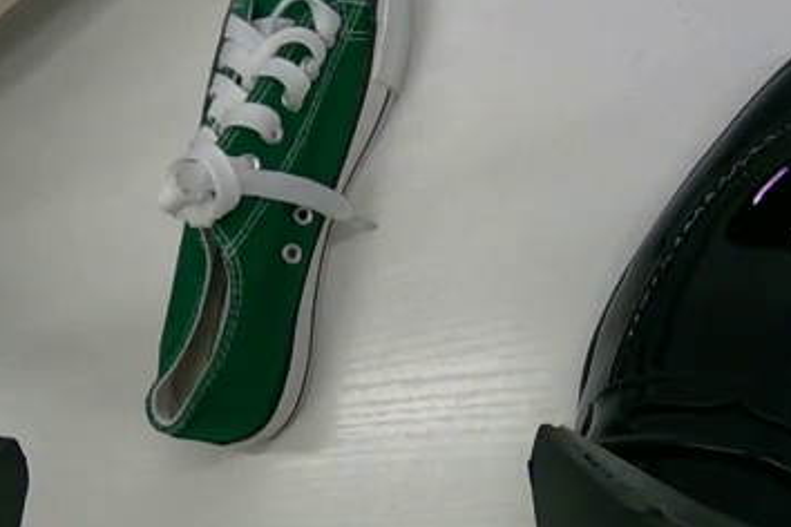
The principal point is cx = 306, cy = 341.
Give the vector from the gripper fingertips to the black shoes in inches, in the camera frame with x right, y down, z forward.
6.1, -1.4, 5.3
x, y, z in inches of the green sneaker relative to the camera (x right, y down, z forward)?
-0.6, -1.8, 14.2
